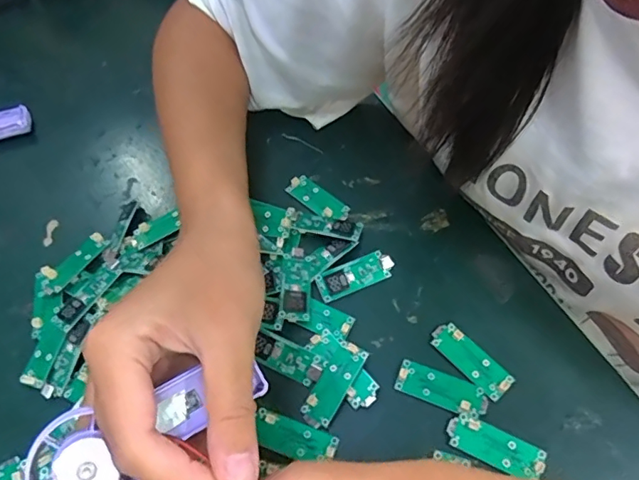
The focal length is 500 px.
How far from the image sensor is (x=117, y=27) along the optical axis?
46.8cm

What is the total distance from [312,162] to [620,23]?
23.0 centimetres

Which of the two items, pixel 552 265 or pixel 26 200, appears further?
pixel 26 200

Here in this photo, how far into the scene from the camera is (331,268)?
33.0 cm

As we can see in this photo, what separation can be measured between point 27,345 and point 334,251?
0.202m

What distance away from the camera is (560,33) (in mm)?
218

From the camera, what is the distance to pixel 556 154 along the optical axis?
10.21 inches

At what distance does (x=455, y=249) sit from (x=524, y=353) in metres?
0.079

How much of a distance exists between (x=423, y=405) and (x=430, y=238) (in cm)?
11.5

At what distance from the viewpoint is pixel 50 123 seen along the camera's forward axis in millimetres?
414

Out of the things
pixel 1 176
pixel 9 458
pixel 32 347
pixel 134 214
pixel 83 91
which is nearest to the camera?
pixel 9 458

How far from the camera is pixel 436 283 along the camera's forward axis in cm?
32.8

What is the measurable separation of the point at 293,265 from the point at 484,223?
13.7 cm

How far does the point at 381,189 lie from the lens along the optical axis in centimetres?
37.1

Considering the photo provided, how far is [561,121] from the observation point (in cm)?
24.4

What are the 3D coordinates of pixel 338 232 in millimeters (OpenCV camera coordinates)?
(13, -5, 339)

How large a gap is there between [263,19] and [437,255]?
0.192 meters

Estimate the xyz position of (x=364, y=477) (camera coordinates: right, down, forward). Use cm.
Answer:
(1.6, 8.6, 18.1)

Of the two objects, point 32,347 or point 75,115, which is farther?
point 75,115

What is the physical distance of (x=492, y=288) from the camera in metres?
0.324

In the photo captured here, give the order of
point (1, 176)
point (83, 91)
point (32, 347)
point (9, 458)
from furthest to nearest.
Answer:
point (83, 91) > point (1, 176) > point (32, 347) > point (9, 458)

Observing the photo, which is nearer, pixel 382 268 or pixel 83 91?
pixel 382 268

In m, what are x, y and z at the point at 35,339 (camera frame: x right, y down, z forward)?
(-0.178, 0.062, 0.314)
